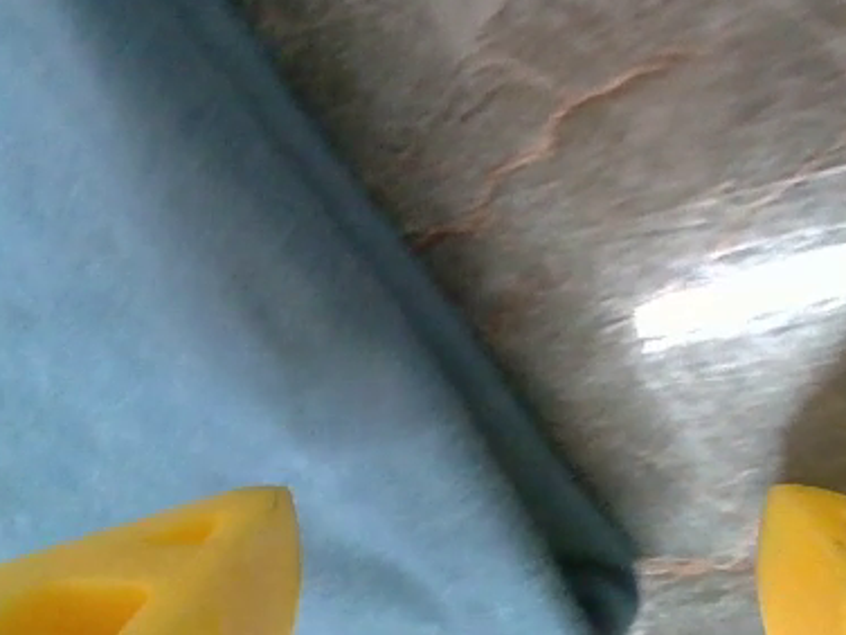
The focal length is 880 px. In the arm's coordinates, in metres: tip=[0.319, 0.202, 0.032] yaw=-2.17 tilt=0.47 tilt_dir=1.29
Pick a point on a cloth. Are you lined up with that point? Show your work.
Cloth: at (102, 293)
Where the gripper would land: (582, 427)
Gap right in the image ≈ -0.064 m
Gap up in the image ≈ 0.006 m
Image right, in the arm's axes = (cos(yaw), sin(yaw)) = (cos(-2.17), sin(-2.17)) = (-0.564, -0.826)
Image up, in the arm's axes = (-sin(yaw), cos(yaw)) = (0.826, -0.564)
Move = gap right * image right + gap up * image up = -0.064 * (-0.564, -0.826) + 0.006 * (0.826, -0.564) = (0.041, 0.049) m
New position = tip + move = (0.319, 0.202) + (0.041, 0.049) = (0.360, 0.251) m
Length of the move = sqrt(0.041^2 + 0.049^2) = 0.064 m
Lined up (within 0.02 m)? 0.064 >= 0.02, so no
